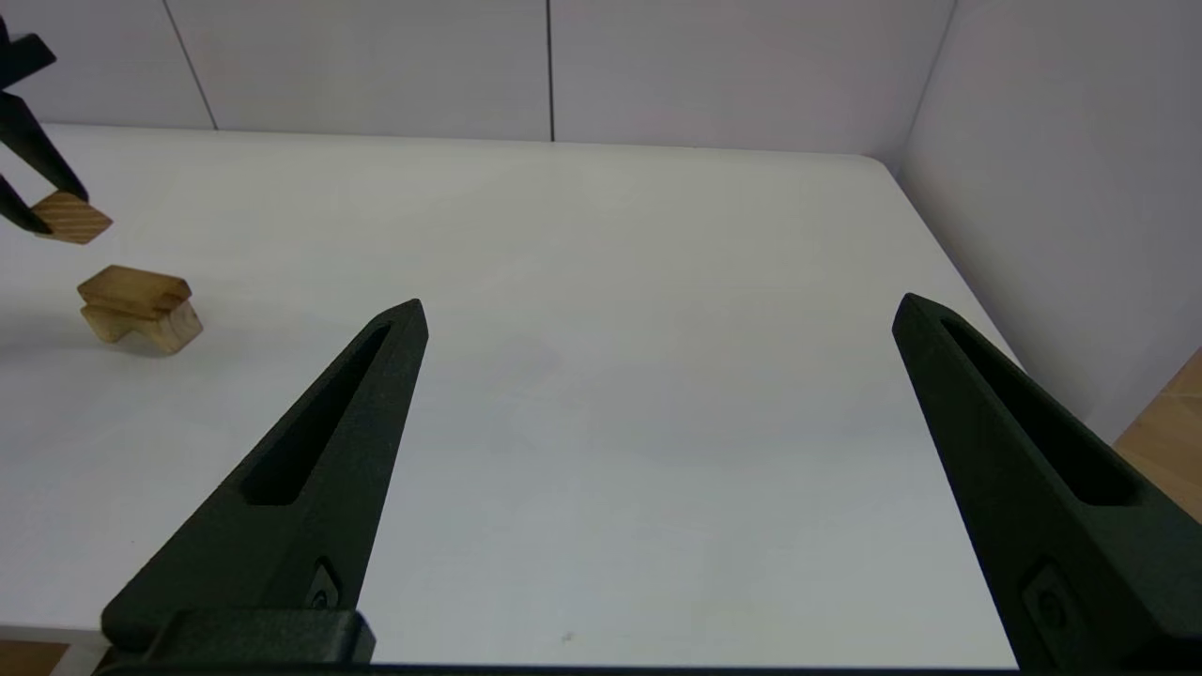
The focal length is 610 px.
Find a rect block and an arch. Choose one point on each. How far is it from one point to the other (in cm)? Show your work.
Rect block: pixel (132, 284), depth ≈ 35.4 cm
Arch: pixel (140, 324), depth ≈ 35.6 cm
Gap across the image ≈ 2.3 cm
Depth gap = 35.6 - 35.4 = 0.2 cm
Straight-line distance = sqrt(gap across the image^2 + depth gap^2) = sqrt(2.3^2 + 0.2^2) = 2.3 cm
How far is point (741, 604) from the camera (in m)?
0.257
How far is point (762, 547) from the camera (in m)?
0.279
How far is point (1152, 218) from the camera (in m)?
0.336
